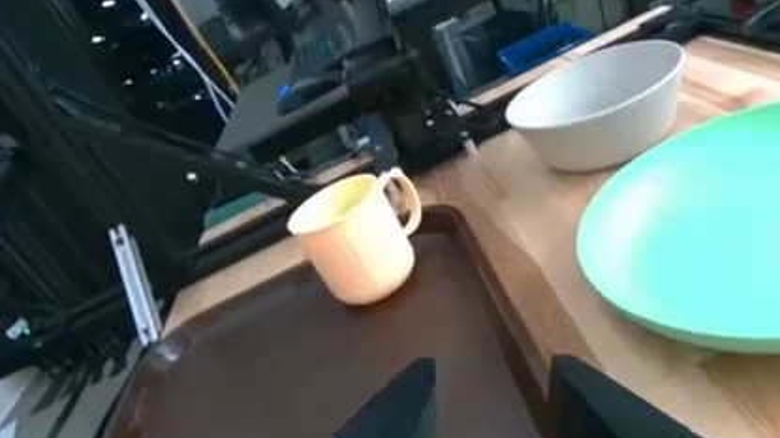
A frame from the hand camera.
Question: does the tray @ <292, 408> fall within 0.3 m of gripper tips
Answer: No.

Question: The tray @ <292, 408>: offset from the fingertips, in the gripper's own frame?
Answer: 0.117 m left, 0.204 m down, 0.306 m forward.

